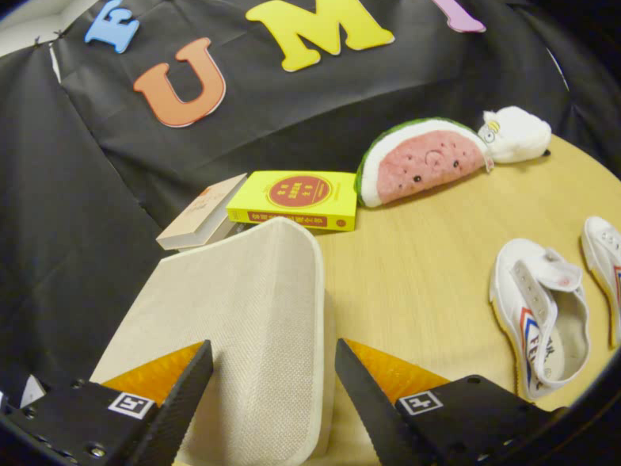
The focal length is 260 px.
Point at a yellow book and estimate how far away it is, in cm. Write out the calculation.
Pixel: (295, 200)
Edges: (234, 195), (355, 202)
Size in pixels = √((355 − 234)² + (202 − 195)²) = 121 px
Actual size ≈ 26.1 cm
Depth = focal length × actual size ÷ size in pixels = 260 × 26.1 ÷ 121 = 56.1 cm
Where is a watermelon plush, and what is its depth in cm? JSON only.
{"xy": [420, 158], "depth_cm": 40.6}
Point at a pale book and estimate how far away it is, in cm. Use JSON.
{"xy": [201, 213], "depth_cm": 57.8}
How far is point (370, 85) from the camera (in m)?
0.571
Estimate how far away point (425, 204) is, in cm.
43.7
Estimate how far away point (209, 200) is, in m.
0.642
